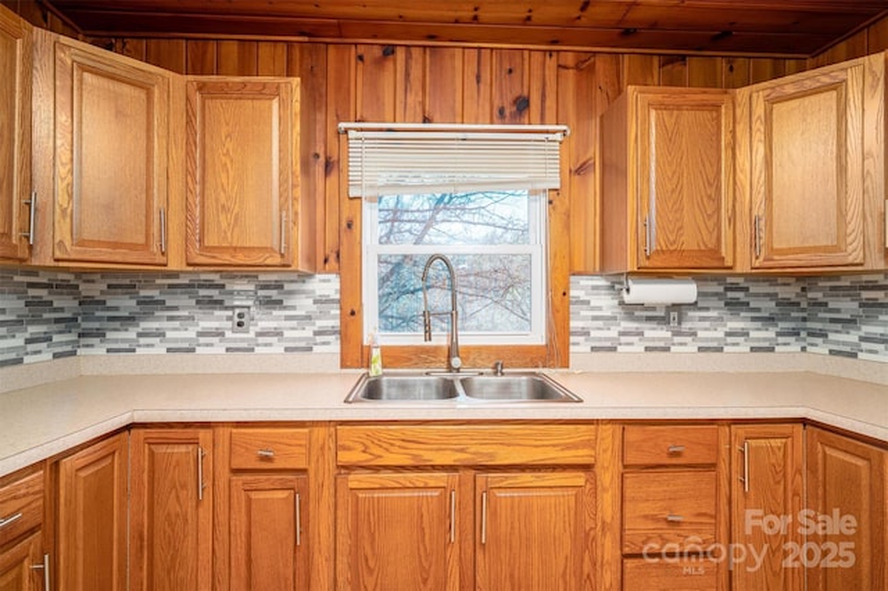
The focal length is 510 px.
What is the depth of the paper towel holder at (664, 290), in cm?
211.5
